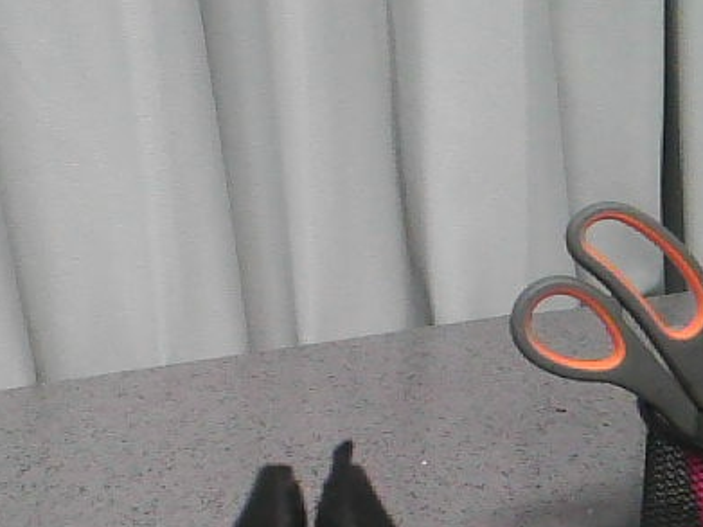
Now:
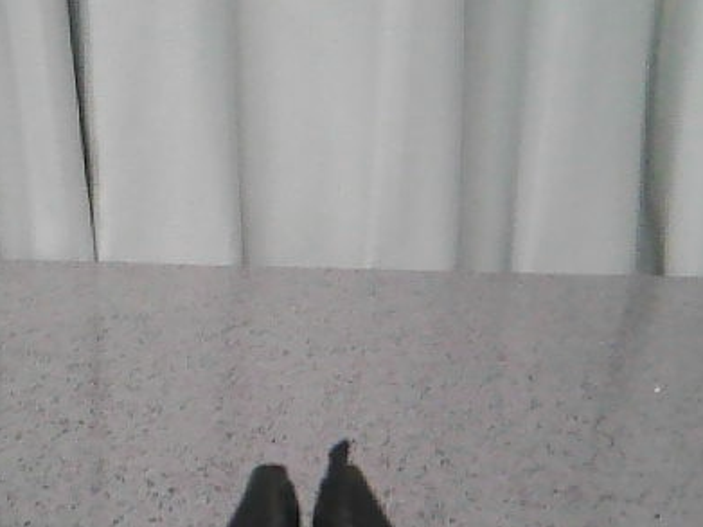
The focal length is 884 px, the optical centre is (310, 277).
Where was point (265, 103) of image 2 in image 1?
[35, 222]
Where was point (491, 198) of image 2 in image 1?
[270, 279]
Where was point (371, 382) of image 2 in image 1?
[169, 506]
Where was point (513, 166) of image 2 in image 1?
[285, 248]
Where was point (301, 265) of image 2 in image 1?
[98, 369]
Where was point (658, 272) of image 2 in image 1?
[429, 321]
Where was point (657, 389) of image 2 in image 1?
[424, 461]
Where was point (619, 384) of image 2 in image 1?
[392, 462]
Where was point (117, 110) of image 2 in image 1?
out of view
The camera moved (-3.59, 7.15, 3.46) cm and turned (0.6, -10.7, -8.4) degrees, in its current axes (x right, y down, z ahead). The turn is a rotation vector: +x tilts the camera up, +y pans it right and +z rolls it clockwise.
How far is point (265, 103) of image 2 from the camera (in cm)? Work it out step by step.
In image 1: (35, 222)
Lens distortion: small
Without the rotation = (35, 222) rotated by (-0.6, 10.7, 8.4) degrees = (217, 207)
Disparity in y = 207 - 103 = 104 px
Pixels from centre = 207 - 277 = -70 px
Depth = (focal length * move down - pixels from centre * move ahead) / disparity = (884 * 7.15 - (-70) * 3.46) / 104 = (6320.6 - (-242.2)) / 104 = 6562.8 / 104 = 63.1 cm
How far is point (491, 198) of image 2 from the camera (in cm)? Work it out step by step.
In image 1: (270, 279)
Lens distortion: small
Without the rotation = (270, 279) rotated by (-0.6, 10.7, 8.4) degrees = (435, 295)
Disparity in y = 295 - 198 = 97 px
Pixels from centre = 295 - 277 = 18 px
Depth = (focal length * move down - pixels from centre * move ahead) / disparity = (884 * 7.15 - 18 * 3.46) / 97 = (6320.6 - 62.28) / 97 = 6258.32 / 97 = 64.5 cm
